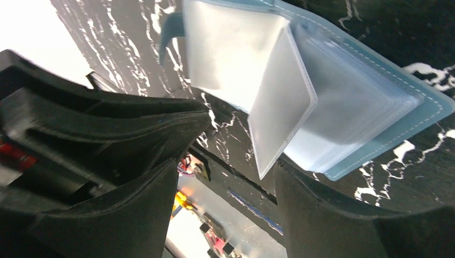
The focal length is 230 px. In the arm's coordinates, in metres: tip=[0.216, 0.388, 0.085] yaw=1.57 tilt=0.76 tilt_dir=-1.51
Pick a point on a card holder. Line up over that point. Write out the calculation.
Card holder: at (334, 103)
Where the gripper would land: (258, 130)
Error right in the picture ~ 0.034 m
Error up in the picture ~ 0.035 m
Picture right, in the arm's axes = (cos(yaw), sin(yaw)) = (cos(1.57), sin(1.57)) = (0.001, 1.000)
Picture up, in the arm's axes = (-sin(yaw), cos(yaw)) = (-1.000, 0.001)
Move = error right * picture right + error up * picture up = 0.034 * (0.001, 1.000) + 0.035 * (-1.000, 0.001) = (-0.035, 0.034) m
New position = tip + move = (0.216, 0.388) + (-0.035, 0.034) = (0.181, 0.422) m
Distance to move = sqrt((-0.035)**2 + 0.034**2) = 0.049 m
Already lined up (within 0.02 m)? 0.049 >= 0.02, so no
